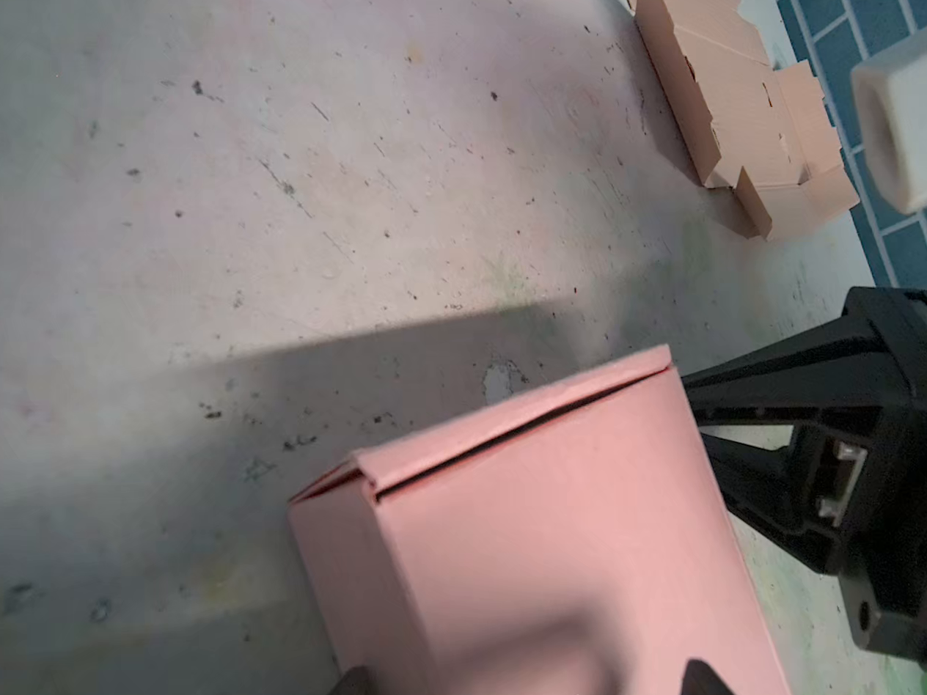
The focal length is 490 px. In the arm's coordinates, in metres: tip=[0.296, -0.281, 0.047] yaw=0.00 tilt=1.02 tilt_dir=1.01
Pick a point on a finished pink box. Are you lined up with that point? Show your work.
Finished pink box: at (521, 550)
Spot straight below the gripper: (520, 686)
Offset right in the picture ~ -0.004 m
Offset up in the picture ~ 0.023 m
Picture right, in the arm's axes = (cos(yaw), sin(yaw)) = (cos(0.00), sin(0.00)) = (1.000, 0.000)
Picture up, in the arm's axes = (-sin(yaw), cos(yaw)) = (0.000, 1.000)
Move = offset right * picture right + offset up * picture up = -0.004 * (1.000, 0.000) + 0.023 * (0.000, 1.000) = (-0.004, 0.023) m
Goal = tip + move = (0.296, -0.281) + (-0.004, 0.023) = (0.292, -0.258) m
Length of the move = sqrt((-0.004)**2 + 0.023**2) = 0.023 m
Lined up (within 0.02 m)? 0.023 >= 0.02, so no
